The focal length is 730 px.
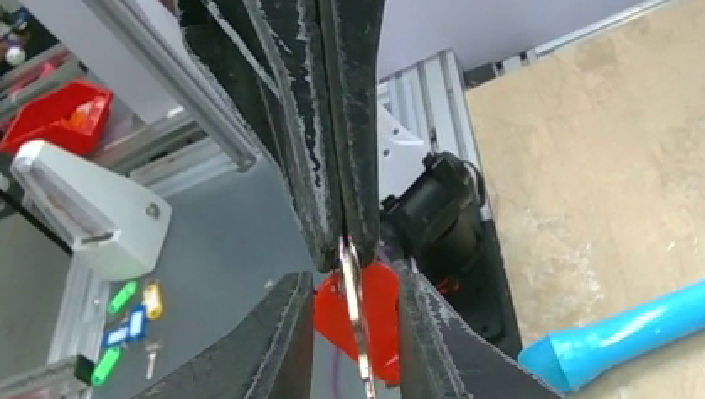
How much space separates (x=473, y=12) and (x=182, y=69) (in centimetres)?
35.1

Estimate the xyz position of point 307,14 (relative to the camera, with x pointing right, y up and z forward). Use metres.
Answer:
(-0.009, 0.036, 0.141)

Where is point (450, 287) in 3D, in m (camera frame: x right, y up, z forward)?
(0.092, -0.082, 0.689)

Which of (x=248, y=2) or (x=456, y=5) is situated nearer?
(x=248, y=2)

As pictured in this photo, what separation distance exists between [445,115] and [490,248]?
0.21m

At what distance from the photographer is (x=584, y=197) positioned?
69.1 centimetres

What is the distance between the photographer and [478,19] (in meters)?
0.87

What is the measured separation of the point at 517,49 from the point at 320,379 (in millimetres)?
469

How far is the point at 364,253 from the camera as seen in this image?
0.15m

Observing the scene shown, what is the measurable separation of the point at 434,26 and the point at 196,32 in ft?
2.39

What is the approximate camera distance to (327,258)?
0.15m

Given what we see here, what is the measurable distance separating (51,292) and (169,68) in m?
1.82

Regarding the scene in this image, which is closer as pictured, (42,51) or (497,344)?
(497,344)

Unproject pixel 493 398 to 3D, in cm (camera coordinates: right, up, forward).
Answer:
(1.6, -2.2, 8.3)

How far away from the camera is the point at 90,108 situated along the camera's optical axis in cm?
130.1

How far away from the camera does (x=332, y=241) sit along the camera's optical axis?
15.0 centimetres

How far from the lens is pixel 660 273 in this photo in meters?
0.61

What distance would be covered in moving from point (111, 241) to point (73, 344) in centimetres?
14.4

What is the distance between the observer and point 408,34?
2.928 ft

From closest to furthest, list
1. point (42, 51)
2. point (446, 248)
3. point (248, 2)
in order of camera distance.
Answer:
point (248, 2), point (446, 248), point (42, 51)

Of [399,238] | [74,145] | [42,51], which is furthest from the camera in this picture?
[42,51]

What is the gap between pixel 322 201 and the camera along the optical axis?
14.9cm

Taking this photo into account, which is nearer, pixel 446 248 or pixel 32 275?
pixel 446 248
